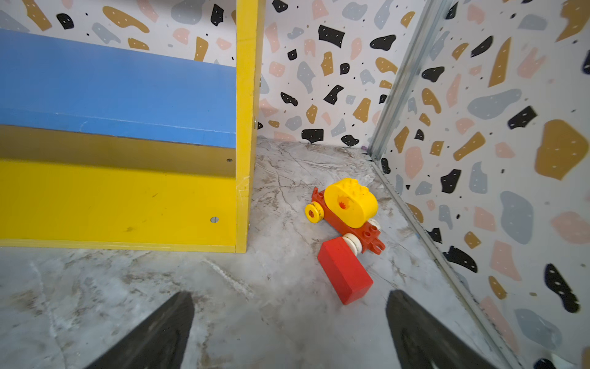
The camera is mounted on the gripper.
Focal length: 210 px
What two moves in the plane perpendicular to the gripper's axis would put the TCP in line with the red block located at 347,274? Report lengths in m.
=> To center the red block located at 347,274 on the tool axis, the gripper moves 0.057 metres to the right and 0.086 metres down.
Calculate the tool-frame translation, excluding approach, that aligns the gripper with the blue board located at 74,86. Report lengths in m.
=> Shift 0.181 metres to the left and 0.078 metres up.
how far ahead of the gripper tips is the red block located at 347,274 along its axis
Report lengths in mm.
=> Still 90 millimetres.
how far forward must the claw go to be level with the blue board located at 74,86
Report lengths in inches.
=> About 4.8 inches, forward only.
